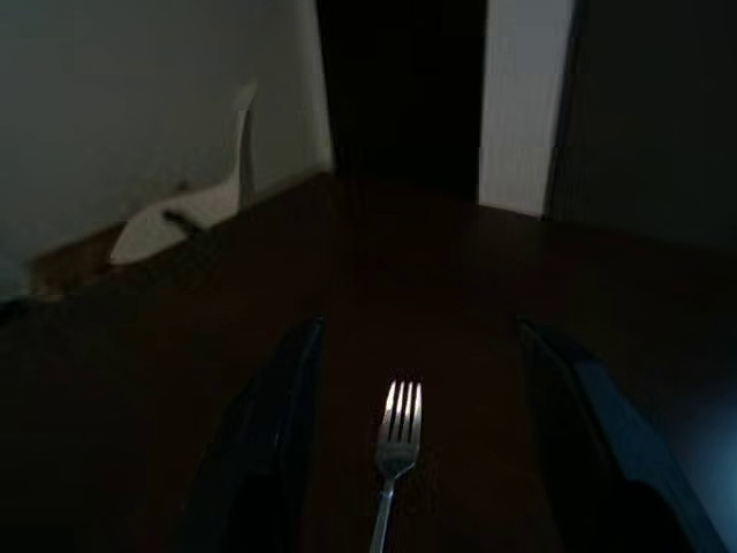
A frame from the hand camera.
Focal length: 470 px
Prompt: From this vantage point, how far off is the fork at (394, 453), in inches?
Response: ~9.5 inches

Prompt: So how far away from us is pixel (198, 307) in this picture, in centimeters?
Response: ~37.4 centimeters

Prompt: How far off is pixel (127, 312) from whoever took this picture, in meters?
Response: ~0.374 meters

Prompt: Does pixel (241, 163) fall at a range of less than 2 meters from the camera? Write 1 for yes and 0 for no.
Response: 1

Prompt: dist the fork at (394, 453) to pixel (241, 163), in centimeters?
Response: ~94.7 centimeters

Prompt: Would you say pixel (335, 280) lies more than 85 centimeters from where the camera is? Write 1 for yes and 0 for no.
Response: 0

